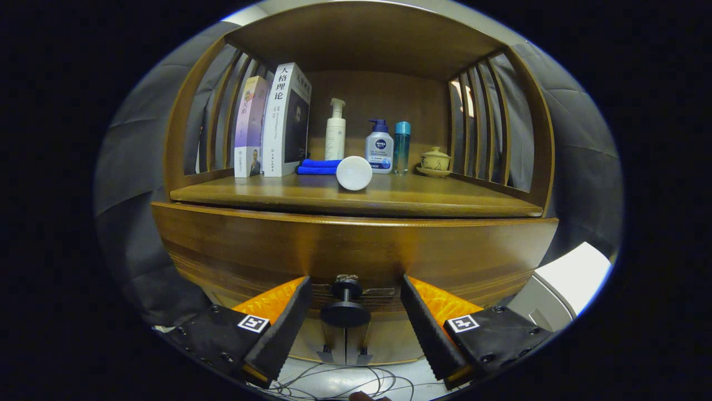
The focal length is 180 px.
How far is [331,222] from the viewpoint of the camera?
0.412 ft

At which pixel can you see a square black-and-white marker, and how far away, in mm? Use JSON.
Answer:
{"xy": [253, 323], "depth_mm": 60}

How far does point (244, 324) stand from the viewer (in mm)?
56

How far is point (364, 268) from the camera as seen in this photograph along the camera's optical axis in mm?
137

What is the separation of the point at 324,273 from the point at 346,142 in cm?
41.9

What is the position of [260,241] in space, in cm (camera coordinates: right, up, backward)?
(-8.1, -3.1, -12.9)

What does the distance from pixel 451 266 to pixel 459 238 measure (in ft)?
0.11

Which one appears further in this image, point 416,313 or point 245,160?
point 245,160

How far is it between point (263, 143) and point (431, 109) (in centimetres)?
45.9

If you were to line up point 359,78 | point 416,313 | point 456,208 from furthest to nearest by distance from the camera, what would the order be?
point 359,78 → point 456,208 → point 416,313

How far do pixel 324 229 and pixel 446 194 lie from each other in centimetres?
14.7

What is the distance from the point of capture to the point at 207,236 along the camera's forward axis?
130mm

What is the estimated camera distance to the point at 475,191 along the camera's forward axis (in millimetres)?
240

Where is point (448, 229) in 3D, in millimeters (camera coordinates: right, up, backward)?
(67, -19, -127)

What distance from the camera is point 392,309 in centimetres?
15.1

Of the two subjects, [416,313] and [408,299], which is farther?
[408,299]

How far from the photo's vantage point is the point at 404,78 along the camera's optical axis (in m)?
0.40

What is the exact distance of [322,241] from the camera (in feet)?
0.42
